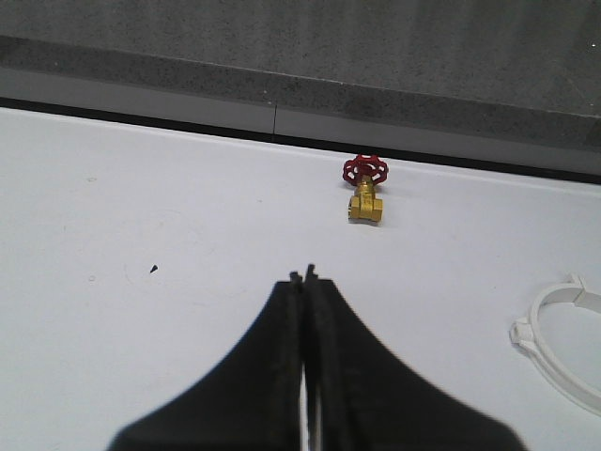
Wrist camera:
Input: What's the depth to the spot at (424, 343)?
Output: Its depth is about 15.5 in.
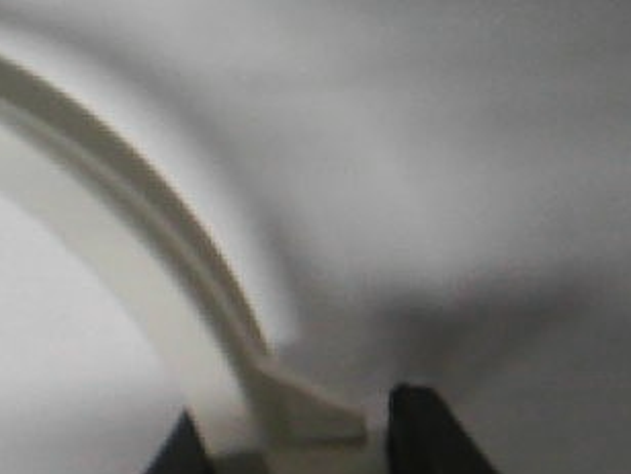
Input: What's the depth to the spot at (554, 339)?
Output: Its depth is about 4.9 in.
